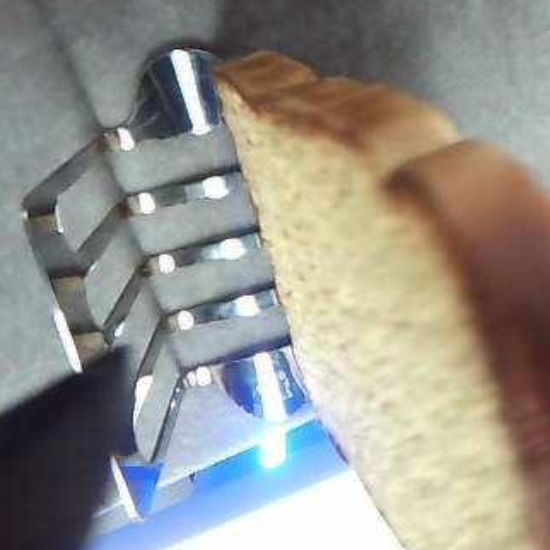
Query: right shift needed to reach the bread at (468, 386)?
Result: Yes
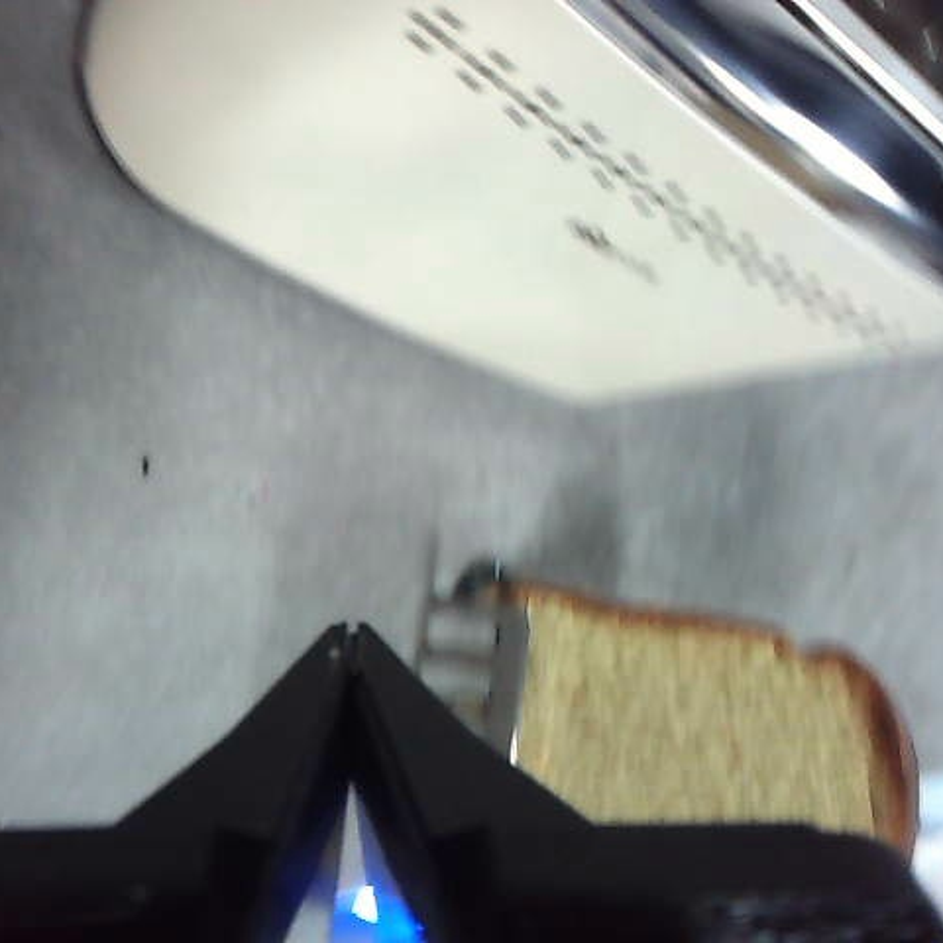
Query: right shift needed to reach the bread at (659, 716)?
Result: Yes
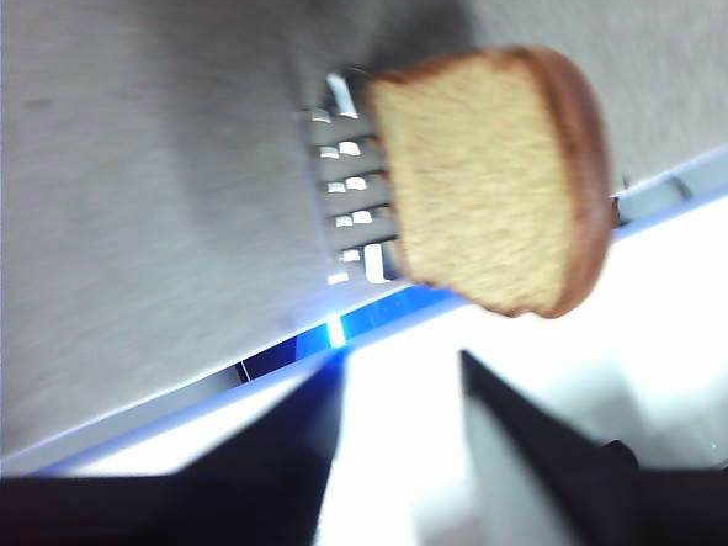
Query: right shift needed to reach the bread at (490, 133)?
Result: Yes
